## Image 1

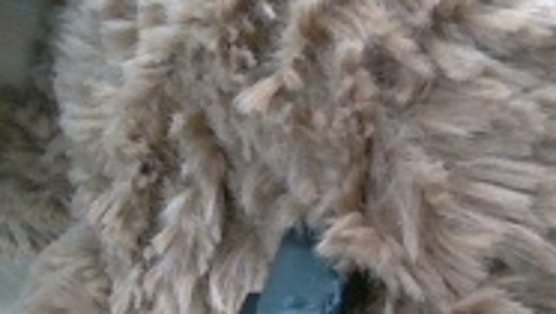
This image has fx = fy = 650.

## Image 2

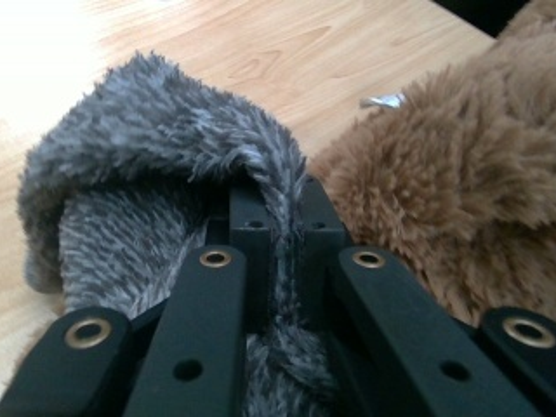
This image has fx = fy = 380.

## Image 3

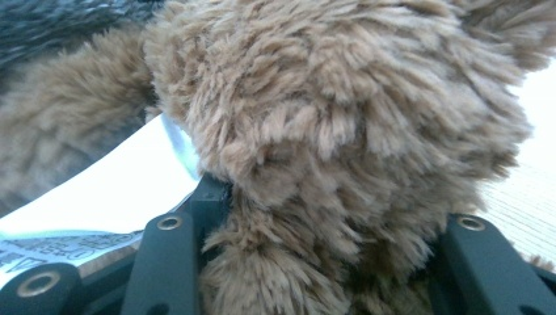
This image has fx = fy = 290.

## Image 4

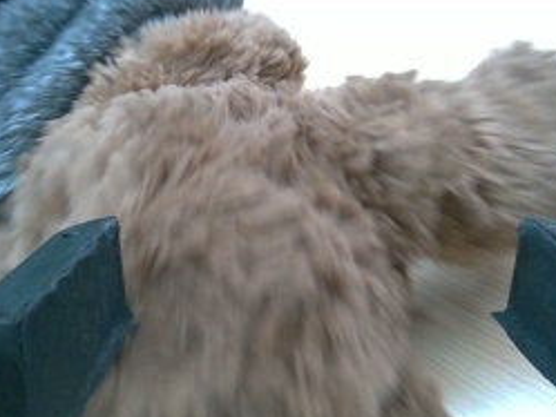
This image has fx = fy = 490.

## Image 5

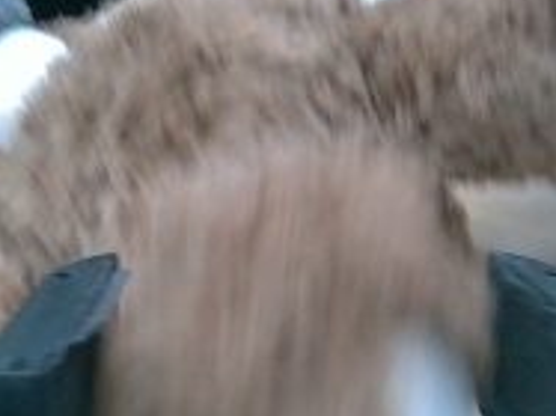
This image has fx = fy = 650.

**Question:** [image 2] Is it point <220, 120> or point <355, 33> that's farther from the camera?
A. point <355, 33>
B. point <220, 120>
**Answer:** A.

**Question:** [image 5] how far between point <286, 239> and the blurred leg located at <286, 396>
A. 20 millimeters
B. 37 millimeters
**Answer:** A.

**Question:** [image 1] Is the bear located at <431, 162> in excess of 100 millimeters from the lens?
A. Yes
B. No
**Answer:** B.

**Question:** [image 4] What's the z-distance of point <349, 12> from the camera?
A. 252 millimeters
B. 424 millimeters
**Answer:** B.

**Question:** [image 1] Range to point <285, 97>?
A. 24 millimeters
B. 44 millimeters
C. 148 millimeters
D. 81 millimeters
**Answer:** D.

